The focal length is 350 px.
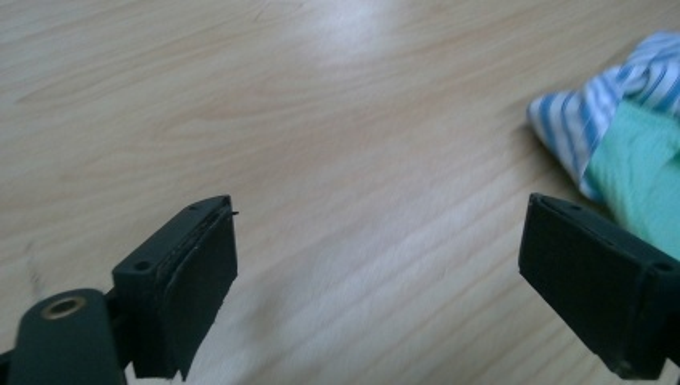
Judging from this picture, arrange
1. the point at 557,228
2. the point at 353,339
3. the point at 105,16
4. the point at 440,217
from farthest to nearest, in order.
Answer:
the point at 105,16 > the point at 440,217 > the point at 353,339 > the point at 557,228

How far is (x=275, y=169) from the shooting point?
6.17 inches

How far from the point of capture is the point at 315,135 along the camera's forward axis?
0.166m

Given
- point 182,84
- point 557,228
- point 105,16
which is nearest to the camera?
point 557,228

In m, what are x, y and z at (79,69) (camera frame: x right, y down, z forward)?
(-0.137, -0.065, 0.181)

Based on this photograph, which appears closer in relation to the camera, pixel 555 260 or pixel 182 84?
pixel 555 260

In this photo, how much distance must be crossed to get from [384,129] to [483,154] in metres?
0.048

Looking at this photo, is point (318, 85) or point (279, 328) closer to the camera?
point (279, 328)

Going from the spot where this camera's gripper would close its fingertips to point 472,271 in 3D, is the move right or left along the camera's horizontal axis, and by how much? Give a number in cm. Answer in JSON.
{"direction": "right", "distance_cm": 4.3}

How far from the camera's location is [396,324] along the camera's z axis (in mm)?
127

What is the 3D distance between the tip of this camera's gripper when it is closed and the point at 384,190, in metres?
0.042

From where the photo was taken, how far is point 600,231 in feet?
0.240

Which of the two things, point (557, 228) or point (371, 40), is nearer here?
point (557, 228)

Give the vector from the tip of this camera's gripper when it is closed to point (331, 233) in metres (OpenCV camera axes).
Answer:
(-0.013, 0.009, 0.030)

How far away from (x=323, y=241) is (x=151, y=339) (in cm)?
8.3

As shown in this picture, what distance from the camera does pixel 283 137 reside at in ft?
0.541

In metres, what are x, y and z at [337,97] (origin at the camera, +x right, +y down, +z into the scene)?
(-0.001, -0.049, 0.177)

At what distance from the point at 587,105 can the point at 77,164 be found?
0.224m

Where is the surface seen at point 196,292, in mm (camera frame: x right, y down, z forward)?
(-31, 22, 75)

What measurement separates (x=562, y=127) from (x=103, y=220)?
19.9cm

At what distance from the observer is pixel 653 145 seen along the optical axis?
153mm

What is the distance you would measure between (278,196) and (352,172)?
0.034m

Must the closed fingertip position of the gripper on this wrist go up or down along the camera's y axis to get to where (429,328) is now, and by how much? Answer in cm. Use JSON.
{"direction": "down", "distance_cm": 4.2}

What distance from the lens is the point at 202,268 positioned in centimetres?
7.8

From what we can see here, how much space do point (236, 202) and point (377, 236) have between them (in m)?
0.061

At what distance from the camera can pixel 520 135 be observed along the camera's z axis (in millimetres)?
169

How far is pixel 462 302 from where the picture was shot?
0.432ft
